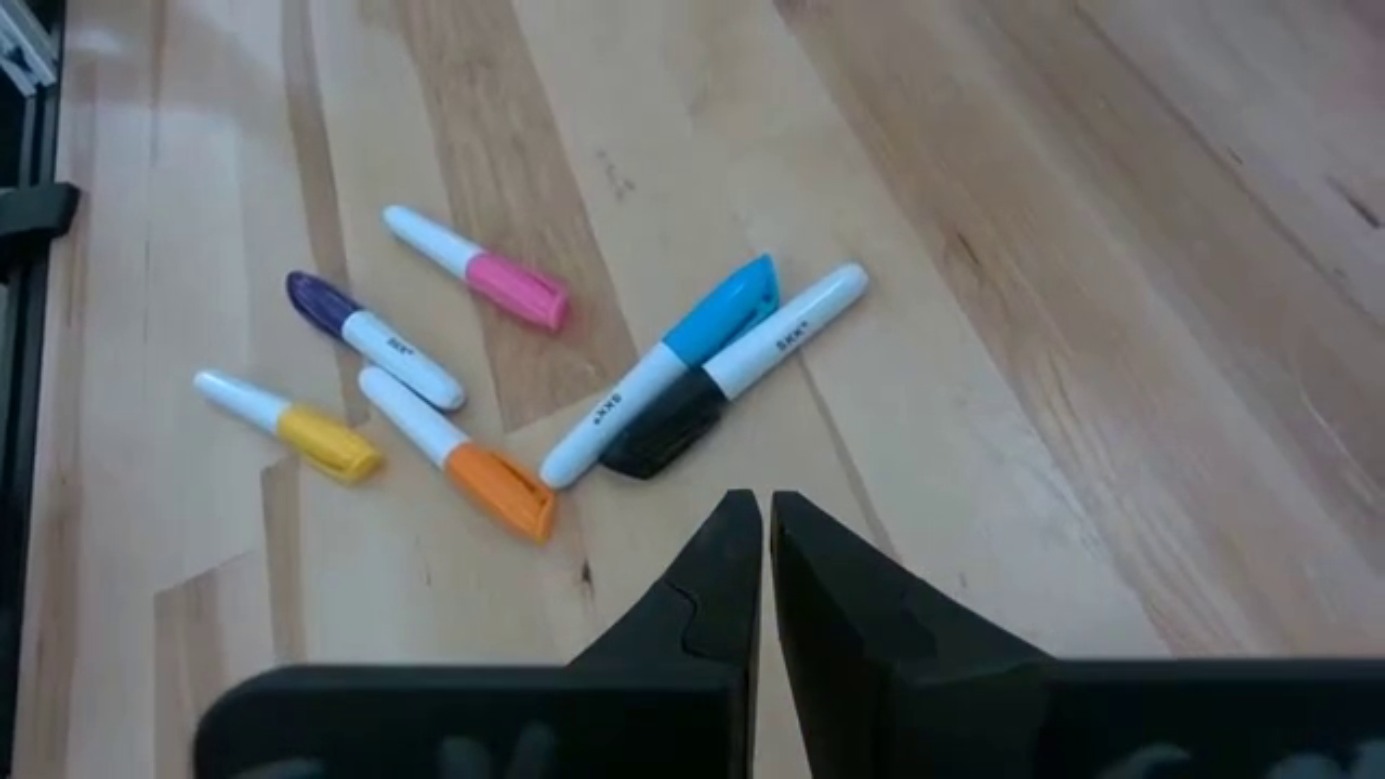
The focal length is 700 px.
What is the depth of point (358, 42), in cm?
29.9
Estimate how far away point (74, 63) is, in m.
0.35
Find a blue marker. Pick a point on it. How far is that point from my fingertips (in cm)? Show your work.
Where the fingertips would meet: at (762, 512), depth ≈ 10.9 cm
Blue marker: at (743, 301), depth ≈ 19.5 cm
Ahead = object depth − fingertip depth = 19.5 − 10.9 = 8.6 cm
Right of the fingertips ≈ 0.3 cm
Down from the fingertips ≈ -4.4 cm
Total distance = √(ahead² + right² + down²) = √(8.6² + 0.3² + (-4.4)²) = 9.7 cm
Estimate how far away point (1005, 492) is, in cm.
16.9
